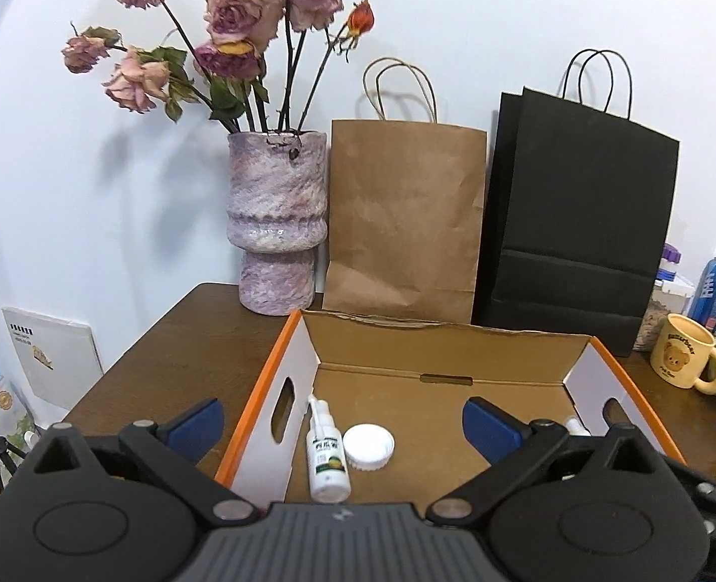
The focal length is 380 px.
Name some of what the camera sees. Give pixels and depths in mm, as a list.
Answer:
- white spray bottle [327, 455]: 251 mm
- black bag [577, 219]: 402 mm
- cardboard box [446, 369]: 387 mm
- brown bag [404, 219]: 473 mm
- brown table [161, 354]: 393 mm
- white lid [369, 446]: 278 mm

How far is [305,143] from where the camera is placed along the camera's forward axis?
1.343 feet

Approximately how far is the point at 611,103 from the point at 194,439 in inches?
25.22

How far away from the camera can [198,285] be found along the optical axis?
0.571 meters

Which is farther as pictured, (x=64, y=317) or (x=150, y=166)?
(x=64, y=317)

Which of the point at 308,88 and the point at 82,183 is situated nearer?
the point at 308,88

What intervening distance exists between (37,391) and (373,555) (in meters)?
1.310

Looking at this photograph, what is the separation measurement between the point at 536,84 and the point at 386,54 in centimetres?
21.8

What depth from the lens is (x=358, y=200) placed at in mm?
484

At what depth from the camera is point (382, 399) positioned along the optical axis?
0.357 meters

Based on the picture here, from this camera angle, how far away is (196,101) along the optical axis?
367mm

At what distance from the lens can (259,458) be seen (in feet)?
0.727

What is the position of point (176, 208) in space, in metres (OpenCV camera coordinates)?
(-0.303, -0.141, 0.568)

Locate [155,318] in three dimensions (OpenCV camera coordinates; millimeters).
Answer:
(-398, 50, 660)

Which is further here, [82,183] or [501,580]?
[82,183]

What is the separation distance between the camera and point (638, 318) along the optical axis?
16.95 inches

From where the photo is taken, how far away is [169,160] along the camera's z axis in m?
0.536

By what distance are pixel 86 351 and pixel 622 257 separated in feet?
3.501
